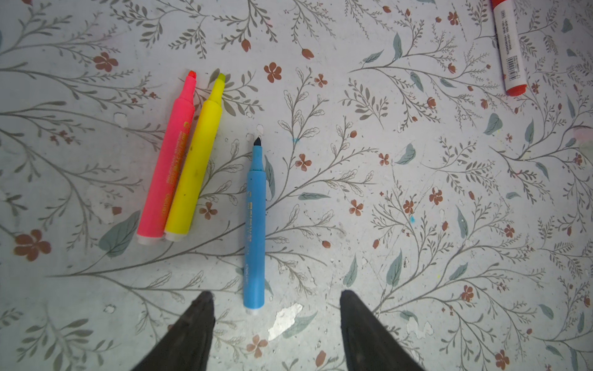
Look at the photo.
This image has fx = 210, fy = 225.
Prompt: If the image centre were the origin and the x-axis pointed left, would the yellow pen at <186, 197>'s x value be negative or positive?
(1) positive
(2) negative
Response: (1) positive

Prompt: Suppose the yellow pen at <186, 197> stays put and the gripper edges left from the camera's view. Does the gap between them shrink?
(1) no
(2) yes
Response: (2) yes

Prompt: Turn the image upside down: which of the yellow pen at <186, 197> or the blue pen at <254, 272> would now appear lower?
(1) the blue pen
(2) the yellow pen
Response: (2) the yellow pen

